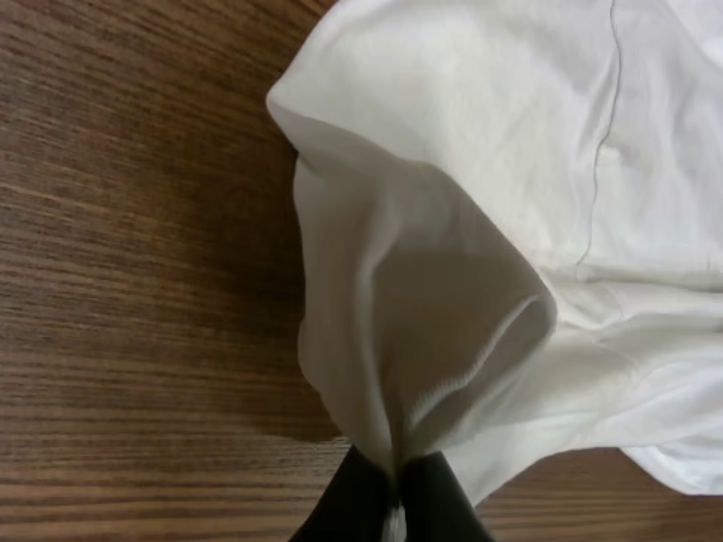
Using depth, how far is the spot at pixel [547, 164] from the spot at pixel [101, 176]? A rough figure will do. Answer: 12 centimetres
Using depth, how far is the spot at pixel [396, 146] from the spot at pixel [149, 208]? A rough figure will do. Answer: 6 centimetres
Using depth, how far is the spot at pixel [607, 488] from the spot at pixel [45, 240]? A rough figure will do. Answer: 27 centimetres
